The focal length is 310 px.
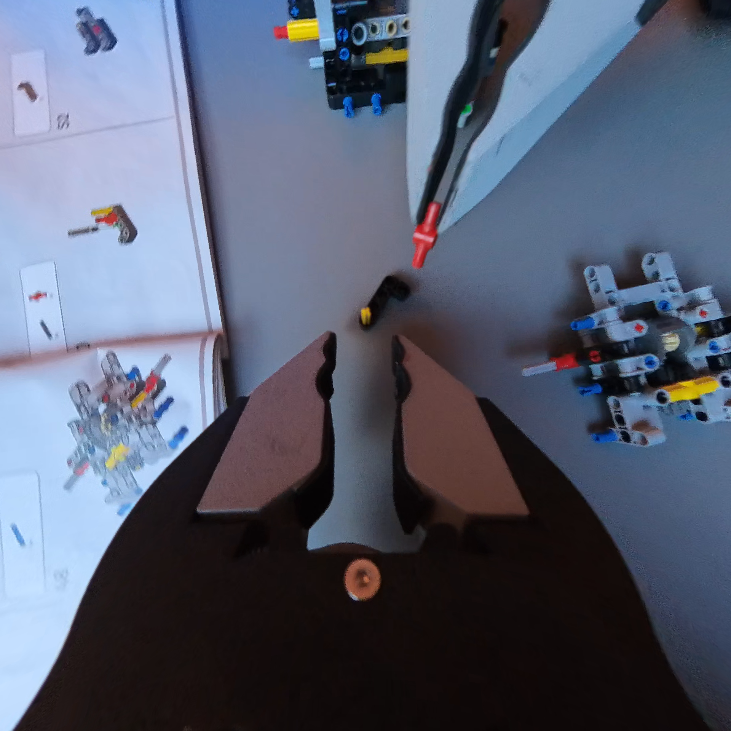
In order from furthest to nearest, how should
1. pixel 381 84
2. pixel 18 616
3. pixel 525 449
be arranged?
pixel 381 84 > pixel 18 616 > pixel 525 449

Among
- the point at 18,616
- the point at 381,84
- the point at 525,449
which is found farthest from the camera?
the point at 381,84

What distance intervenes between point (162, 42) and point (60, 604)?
0.30 m

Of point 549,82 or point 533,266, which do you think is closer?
point 549,82

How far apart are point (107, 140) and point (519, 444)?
0.822ft

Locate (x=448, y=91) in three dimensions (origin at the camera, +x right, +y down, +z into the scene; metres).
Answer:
(0.025, -0.082, 0.092)

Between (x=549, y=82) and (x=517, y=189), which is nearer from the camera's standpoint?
(x=549, y=82)

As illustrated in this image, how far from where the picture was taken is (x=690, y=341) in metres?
0.14

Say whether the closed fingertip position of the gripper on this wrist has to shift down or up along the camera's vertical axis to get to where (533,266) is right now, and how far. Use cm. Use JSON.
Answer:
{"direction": "up", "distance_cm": 4.0}

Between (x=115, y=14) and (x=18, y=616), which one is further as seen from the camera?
(x=115, y=14)

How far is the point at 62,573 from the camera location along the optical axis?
0.452ft

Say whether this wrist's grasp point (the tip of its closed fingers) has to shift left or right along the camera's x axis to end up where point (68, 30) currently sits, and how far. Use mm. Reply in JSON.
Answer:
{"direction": "left", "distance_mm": 172}

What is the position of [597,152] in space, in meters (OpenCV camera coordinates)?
(0.135, -0.124, 0.178)

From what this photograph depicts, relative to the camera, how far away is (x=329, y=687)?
1.56 inches

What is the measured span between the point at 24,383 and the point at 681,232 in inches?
13.50

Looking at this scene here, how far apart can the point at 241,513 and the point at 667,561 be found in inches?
8.15

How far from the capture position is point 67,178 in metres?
0.17

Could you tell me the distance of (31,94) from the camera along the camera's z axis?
17.3cm

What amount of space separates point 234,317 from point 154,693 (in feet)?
0.49

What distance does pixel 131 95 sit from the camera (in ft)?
0.57

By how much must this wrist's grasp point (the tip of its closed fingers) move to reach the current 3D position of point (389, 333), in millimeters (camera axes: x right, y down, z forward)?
(13, -2, 13)

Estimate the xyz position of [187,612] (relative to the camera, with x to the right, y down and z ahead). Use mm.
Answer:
(-27, 37, 46)

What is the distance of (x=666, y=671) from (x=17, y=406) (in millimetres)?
219

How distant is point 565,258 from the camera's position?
0.561ft

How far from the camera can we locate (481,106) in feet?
0.59

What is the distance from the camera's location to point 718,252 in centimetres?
17.2

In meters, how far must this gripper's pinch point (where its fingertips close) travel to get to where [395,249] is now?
0.06
